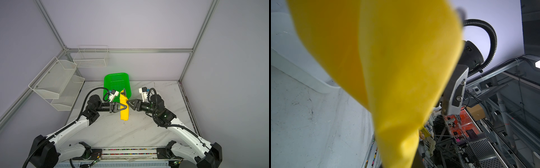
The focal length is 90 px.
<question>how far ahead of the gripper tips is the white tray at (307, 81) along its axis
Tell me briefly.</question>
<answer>Approximately 7.9 in.</answer>
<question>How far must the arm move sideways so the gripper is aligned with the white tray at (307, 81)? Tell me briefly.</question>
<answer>Roughly 11.3 in to the left.</answer>
